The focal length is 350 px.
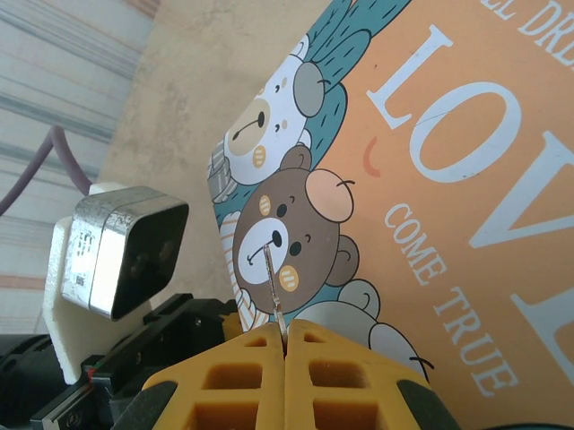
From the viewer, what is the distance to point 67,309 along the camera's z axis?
0.126 metres

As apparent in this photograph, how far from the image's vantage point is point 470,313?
0.072m

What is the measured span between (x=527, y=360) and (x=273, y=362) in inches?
1.86

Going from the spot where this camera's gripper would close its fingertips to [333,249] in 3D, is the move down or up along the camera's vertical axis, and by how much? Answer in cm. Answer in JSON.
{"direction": "up", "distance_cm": 2.3}

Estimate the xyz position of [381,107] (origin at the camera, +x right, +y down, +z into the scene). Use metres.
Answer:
(0.028, -0.030, 0.101)

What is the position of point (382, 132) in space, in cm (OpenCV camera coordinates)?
(2.7, -2.3, 9.9)

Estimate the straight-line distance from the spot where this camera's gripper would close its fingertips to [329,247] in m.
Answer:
0.029

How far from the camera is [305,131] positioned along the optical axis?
0.401 feet

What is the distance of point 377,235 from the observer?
0.309 feet

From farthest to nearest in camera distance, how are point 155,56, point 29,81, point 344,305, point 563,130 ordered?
point 29,81 → point 155,56 → point 344,305 → point 563,130

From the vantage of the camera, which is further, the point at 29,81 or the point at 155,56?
the point at 29,81

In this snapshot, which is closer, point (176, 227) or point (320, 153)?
point (320, 153)

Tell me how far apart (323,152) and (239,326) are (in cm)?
9.7

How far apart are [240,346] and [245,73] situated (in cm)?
27.1

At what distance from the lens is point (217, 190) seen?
155mm

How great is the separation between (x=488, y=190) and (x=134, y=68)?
0.644m

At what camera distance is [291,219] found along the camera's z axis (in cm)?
11.8

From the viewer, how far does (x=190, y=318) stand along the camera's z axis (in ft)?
0.570

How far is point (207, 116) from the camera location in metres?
0.336

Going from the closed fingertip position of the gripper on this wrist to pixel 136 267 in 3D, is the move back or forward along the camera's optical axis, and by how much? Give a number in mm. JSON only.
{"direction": "forward", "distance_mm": 30}

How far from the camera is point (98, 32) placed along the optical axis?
1.793 feet

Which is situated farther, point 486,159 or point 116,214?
point 116,214

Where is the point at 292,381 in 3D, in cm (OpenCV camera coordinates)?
(0.1, 3.1, 6.4)

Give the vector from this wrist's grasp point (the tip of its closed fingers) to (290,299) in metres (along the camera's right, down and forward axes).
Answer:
(0.001, -0.007, 0.018)

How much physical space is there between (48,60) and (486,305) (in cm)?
65.3

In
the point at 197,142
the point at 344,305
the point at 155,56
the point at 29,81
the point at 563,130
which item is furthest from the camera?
the point at 29,81
